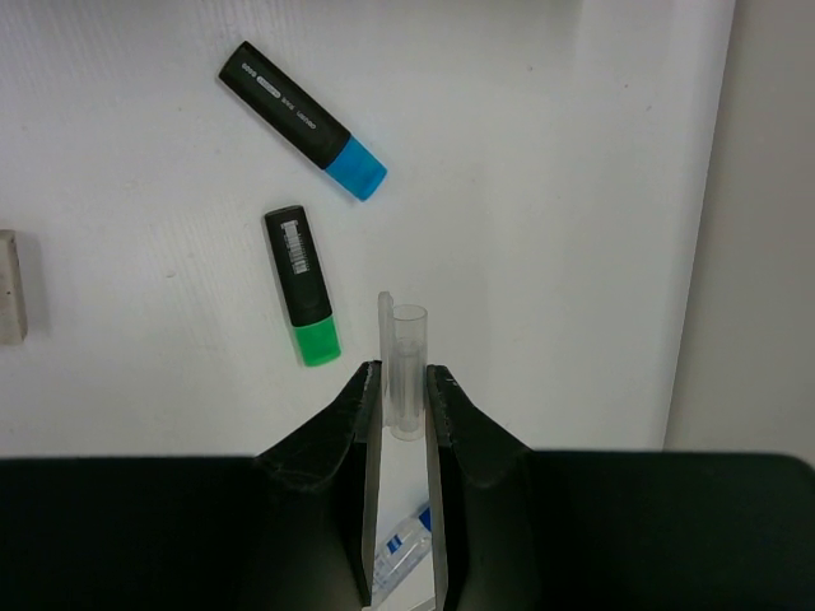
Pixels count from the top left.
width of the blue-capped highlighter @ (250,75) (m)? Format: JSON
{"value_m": 0.025}
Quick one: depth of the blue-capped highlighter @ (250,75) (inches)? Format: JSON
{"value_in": 10.0}
